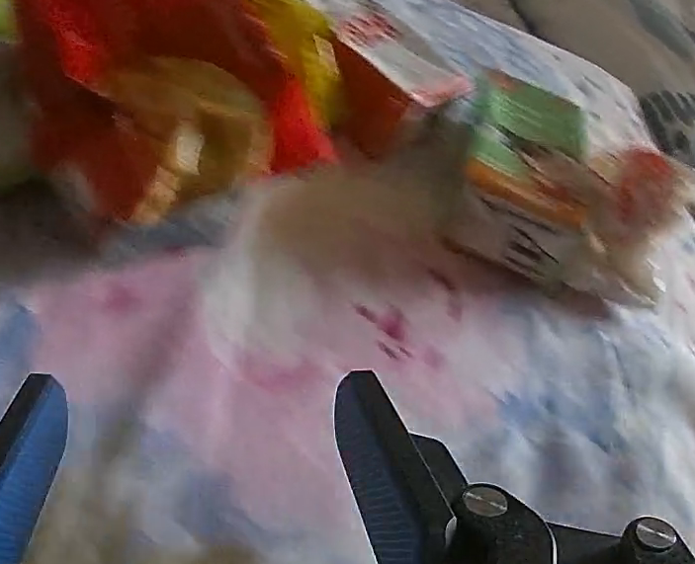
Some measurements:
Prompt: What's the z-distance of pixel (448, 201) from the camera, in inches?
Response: 9.2

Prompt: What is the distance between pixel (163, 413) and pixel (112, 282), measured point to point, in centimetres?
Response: 3.8

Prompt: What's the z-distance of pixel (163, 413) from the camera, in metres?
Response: 0.140

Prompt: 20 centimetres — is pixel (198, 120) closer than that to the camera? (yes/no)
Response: Yes

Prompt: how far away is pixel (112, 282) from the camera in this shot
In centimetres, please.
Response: 15.2

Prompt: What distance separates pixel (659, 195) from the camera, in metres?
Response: 0.209

